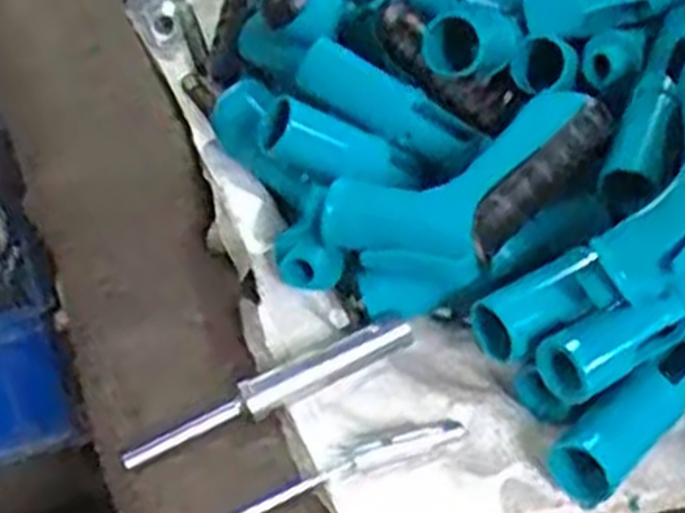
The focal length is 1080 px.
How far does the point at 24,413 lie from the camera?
85.1 cm

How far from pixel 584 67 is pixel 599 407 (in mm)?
184

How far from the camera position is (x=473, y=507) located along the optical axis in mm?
436

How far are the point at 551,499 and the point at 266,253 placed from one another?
0.18m

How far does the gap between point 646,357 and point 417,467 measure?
0.350ft

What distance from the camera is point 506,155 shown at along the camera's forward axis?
19.13 inches

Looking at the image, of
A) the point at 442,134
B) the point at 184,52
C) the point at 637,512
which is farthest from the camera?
the point at 184,52

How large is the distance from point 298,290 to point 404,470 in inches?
4.28

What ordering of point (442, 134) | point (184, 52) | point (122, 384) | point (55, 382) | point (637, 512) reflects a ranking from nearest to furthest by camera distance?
point (637, 512), point (122, 384), point (442, 134), point (184, 52), point (55, 382)

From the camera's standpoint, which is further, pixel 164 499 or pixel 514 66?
pixel 514 66

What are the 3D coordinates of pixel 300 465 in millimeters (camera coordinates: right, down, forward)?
(-18, 88, 451)

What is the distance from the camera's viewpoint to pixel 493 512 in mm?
435

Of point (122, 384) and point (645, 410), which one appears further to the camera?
point (122, 384)

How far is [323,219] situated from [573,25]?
18.3 cm

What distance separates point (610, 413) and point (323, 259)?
0.490 ft

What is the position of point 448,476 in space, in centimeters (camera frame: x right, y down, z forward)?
(4.4, 9.2, 44.6)

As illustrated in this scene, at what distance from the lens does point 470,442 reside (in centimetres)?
45.8

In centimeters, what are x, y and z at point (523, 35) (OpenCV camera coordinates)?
(9.3, -11.4, 55.7)

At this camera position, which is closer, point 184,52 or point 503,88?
point 503,88

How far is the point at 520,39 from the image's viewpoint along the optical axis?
0.56m

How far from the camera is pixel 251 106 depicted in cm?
58.2

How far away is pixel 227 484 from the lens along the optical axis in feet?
1.47

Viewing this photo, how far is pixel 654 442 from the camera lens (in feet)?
1.46
